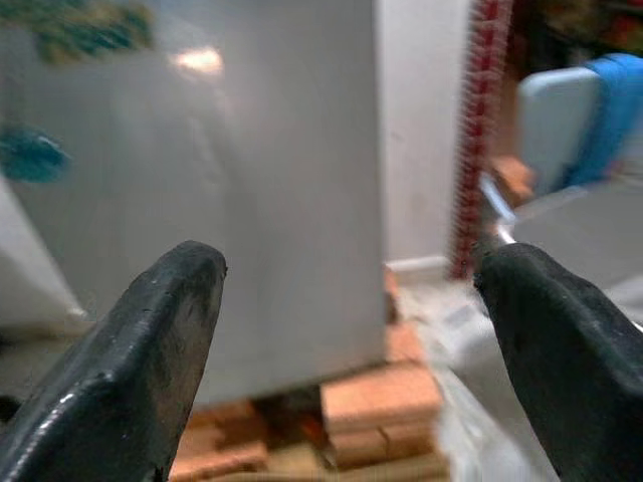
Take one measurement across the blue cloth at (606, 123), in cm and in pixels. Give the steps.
True span ≈ 24.0 cm
Endpoints: (596, 181), (620, 54)
Apparent span = √((620 − 596)² + (181 − 54)²) = 129 px
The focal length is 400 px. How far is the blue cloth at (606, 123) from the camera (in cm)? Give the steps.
Depth = focal length × true span / apparent span = 400 × 24.0 / 129 = 74.4 cm
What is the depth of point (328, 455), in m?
0.847
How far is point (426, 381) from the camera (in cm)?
76.7
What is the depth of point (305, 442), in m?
0.885
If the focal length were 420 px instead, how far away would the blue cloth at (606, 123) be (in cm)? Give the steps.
Depth = focal length × true span / apparent span = 420 × 24.0 / 129 = 78.1 cm
